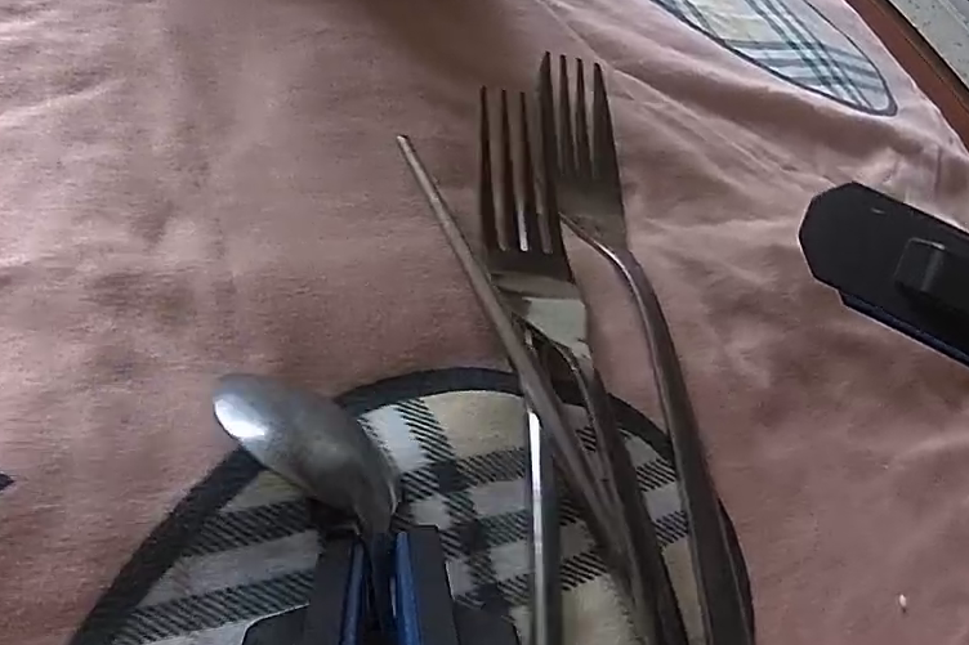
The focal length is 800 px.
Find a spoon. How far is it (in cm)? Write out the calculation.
Location: (304, 435)
Edge pixels: (222, 378), (398, 505)
Size in pixels = √((398 - 222)² + (505 - 378)²) = 217 px
Real size ≈ 3.8 cm
Distance from the camera = focal length × real size / size in pixels = 800 × 3.8 / 217 = 14.0 cm
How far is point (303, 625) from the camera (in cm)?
9.5
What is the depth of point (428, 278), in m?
0.17
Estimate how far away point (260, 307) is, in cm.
15.2
